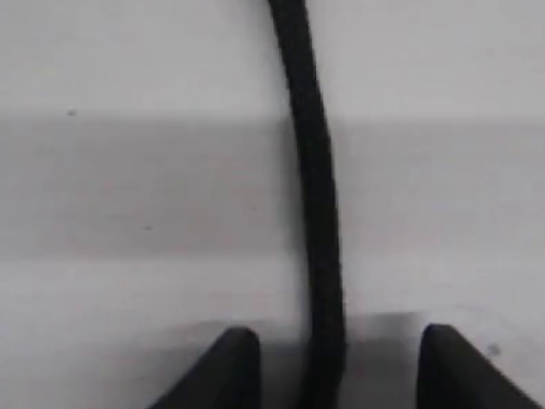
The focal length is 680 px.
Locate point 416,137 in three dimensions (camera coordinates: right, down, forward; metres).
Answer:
(0.029, -0.014, 0.138)

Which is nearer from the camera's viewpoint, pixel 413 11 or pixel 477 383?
pixel 477 383

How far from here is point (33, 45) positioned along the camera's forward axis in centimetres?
13.5

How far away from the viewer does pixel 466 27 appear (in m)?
0.141

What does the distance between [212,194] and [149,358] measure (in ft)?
0.109

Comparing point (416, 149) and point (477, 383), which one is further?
point (416, 149)

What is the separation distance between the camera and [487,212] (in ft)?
0.453

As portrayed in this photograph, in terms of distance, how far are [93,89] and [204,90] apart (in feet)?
0.069

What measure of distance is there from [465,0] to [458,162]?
3.4cm

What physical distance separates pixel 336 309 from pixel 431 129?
0.042 metres

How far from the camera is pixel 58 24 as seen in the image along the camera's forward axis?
0.444 feet

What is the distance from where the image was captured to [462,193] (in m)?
0.138

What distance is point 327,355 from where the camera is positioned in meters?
0.131

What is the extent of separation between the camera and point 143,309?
132 millimetres

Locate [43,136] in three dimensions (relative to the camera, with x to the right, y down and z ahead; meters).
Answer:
(-0.043, -0.013, 0.133)

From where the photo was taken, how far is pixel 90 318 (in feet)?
0.429

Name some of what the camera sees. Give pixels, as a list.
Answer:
- cord (315, 189)

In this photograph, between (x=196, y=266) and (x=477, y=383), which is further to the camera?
(x=196, y=266)
